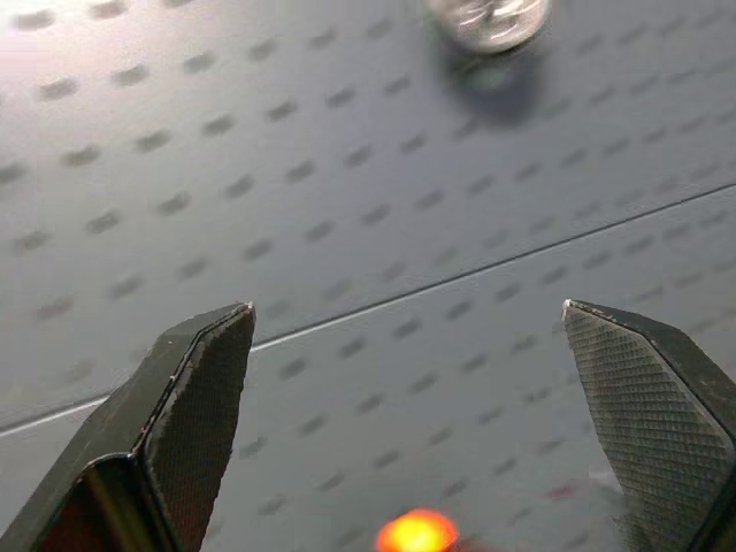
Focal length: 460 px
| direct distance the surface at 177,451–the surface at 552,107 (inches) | 9.1 |
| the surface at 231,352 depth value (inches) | 3.5 |
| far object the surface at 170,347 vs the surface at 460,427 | surface at 460,427 |
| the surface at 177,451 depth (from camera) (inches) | 2.6 |
